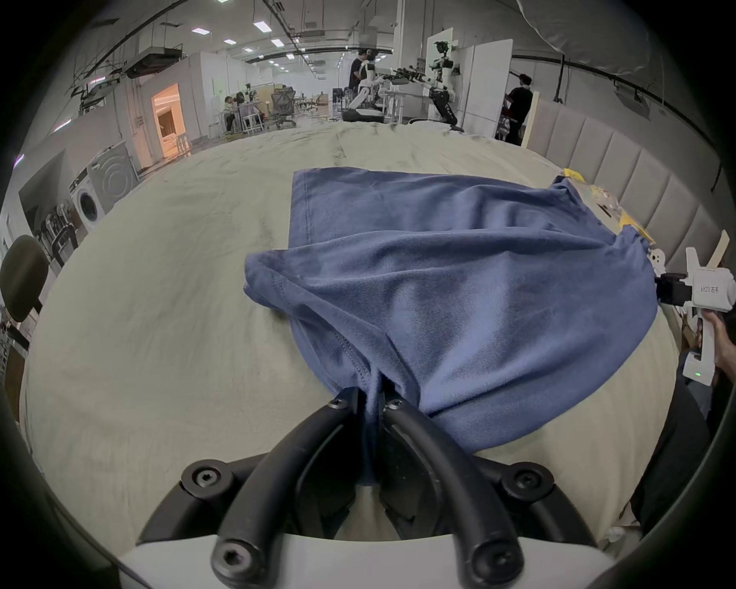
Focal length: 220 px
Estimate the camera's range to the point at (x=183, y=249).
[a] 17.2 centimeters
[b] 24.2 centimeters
a
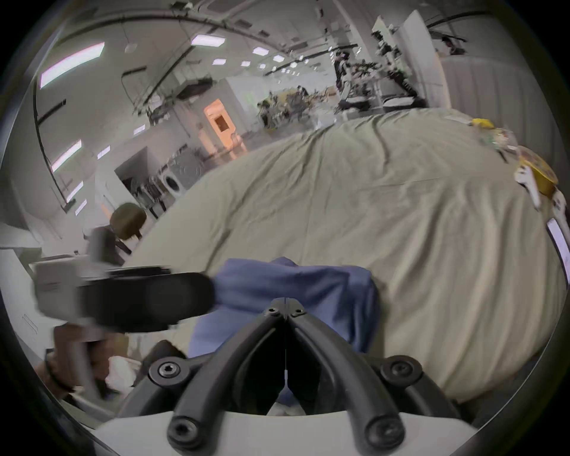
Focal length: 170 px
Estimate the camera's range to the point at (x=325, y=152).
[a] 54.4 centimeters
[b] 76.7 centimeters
a
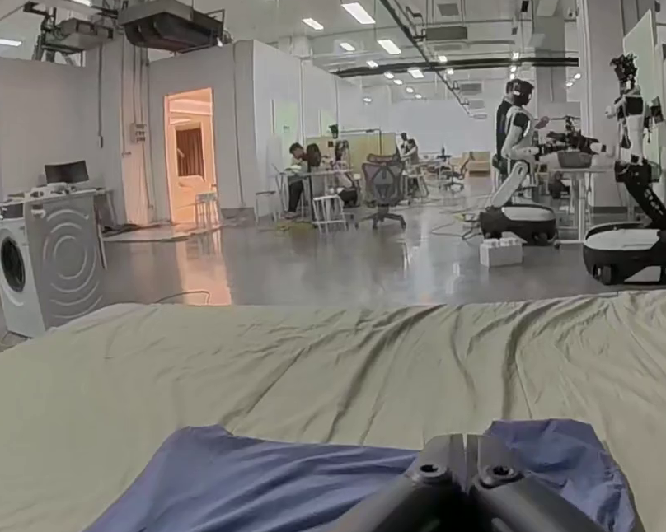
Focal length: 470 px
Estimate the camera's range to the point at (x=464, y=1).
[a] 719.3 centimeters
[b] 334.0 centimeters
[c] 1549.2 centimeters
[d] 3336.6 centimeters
a
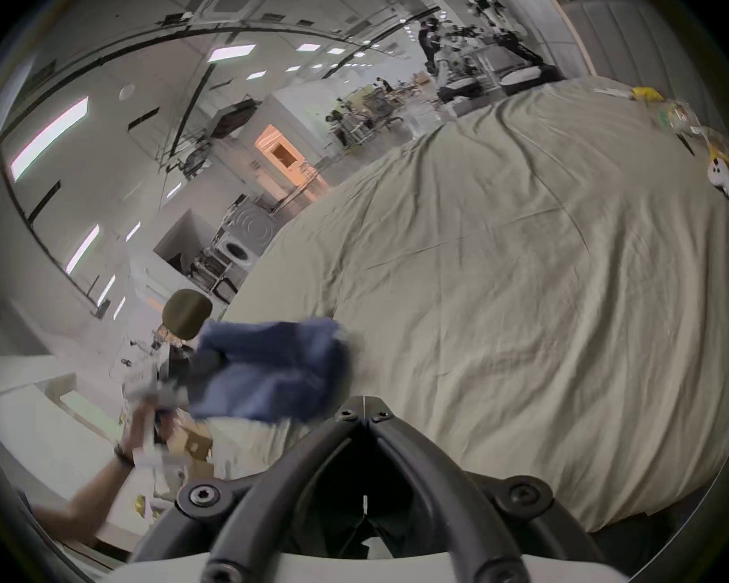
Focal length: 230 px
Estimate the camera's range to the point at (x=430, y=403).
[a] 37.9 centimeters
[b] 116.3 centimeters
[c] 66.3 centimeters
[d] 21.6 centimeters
d
